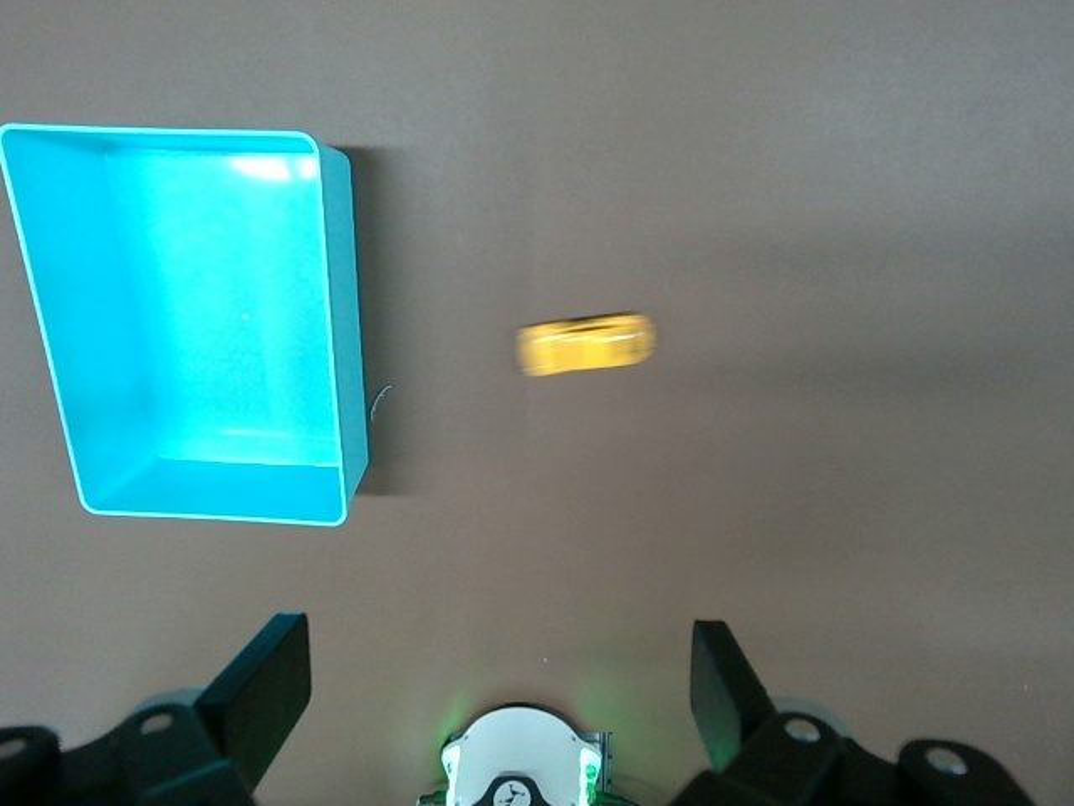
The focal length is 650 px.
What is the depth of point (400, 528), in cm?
68.8
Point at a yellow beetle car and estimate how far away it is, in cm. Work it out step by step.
Position in the image: (616, 340)
Endpoints: (517, 352), (653, 335)
Apparent size = sqrt((653 - 517)**2 + (352 - 335)**2) = 137 px
Physical size ~ 13.0 cm
Distance = focal length * physical size / apparent size = 650 * 13.0 / 137 = 61.7 cm
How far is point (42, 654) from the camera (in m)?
0.761
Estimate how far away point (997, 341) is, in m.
0.601
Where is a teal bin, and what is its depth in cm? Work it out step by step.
Position in the image: (188, 252)
Endpoints: (43, 332), (358, 313)
Apparent size = sqrt((358 - 43)**2 + (332 - 313)**2) = 316 px
Physical size ~ 26.3 cm
Distance = focal length * physical size / apparent size = 650 * 26.3 / 316 = 54.1 cm
